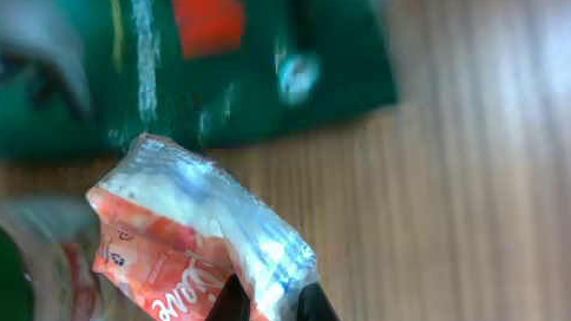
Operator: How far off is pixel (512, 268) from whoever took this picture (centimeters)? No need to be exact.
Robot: 16
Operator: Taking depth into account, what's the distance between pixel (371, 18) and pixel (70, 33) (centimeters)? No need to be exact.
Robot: 13
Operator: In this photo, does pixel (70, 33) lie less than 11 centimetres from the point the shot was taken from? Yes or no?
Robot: no
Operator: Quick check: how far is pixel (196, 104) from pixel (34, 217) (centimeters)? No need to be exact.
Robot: 7
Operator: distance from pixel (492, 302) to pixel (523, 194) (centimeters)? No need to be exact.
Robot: 5
